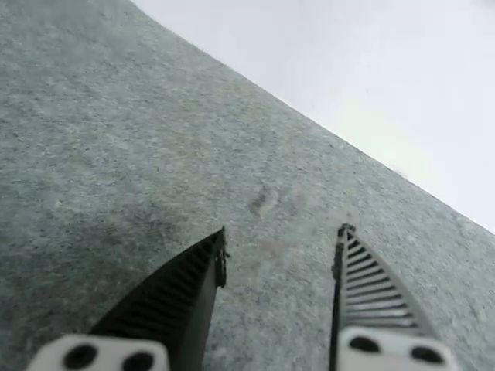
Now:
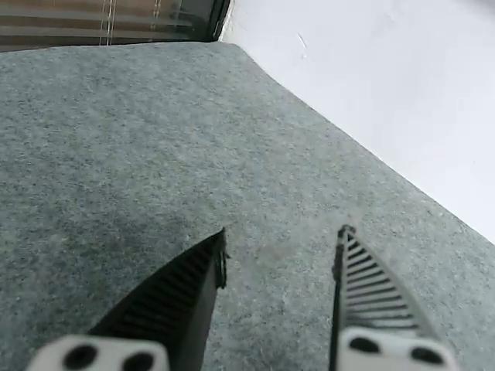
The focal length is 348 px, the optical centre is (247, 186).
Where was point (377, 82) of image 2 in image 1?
[266, 15]
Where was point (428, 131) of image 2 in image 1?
[322, 64]
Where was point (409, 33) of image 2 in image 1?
out of view
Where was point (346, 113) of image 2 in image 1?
[240, 53]
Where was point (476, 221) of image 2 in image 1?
[373, 149]
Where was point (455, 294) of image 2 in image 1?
[361, 219]
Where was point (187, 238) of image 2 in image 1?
[59, 204]
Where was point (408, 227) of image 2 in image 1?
[312, 162]
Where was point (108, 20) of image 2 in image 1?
out of view
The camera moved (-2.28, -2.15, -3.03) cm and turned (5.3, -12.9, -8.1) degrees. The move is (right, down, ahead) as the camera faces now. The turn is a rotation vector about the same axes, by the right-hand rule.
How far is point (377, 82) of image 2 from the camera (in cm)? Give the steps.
Match in image 1: (266, 15)
Lens distortion: small
With the camera's turn undone = (266, 15) rotated by (-5.3, 12.9, 8.1) degrees = (367, 57)
Disparity in y = 57 - 82 = -25 px
Pixels from centre = 57 - 186 = -129 px
Depth = (focal length × move down - pixels from centre × move ahead) / disparity = (348 × (-2.15) - (-129) × (-3.03)) / (-25) = (-748.2 - 390.87) / (-25) = -1139.07 / (-25) = 45.6 cm
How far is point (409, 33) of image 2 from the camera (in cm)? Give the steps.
Match in image 1: out of view, so can't triangulate
Estimated depth ≈ 40.9 cm
